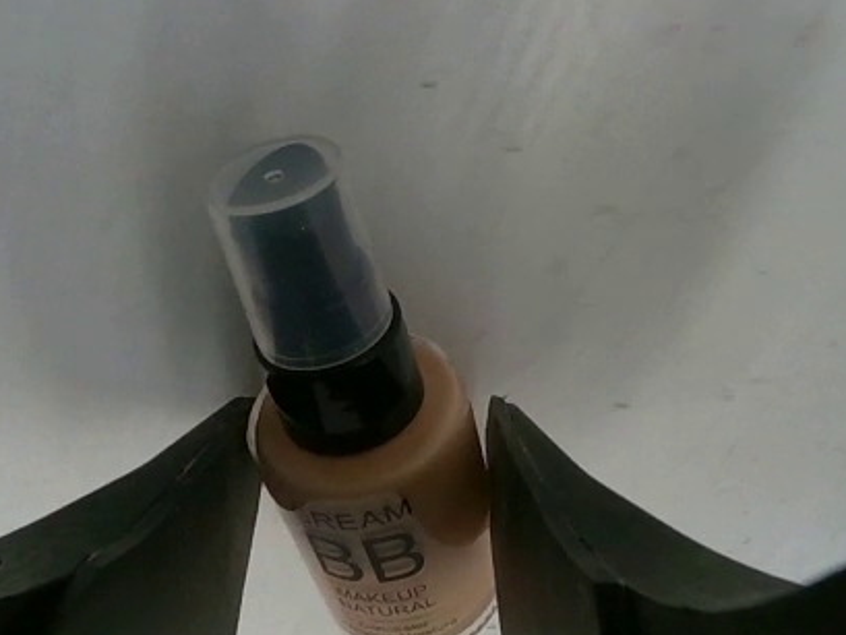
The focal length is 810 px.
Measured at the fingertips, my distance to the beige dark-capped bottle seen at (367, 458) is 3.0 centimetres.
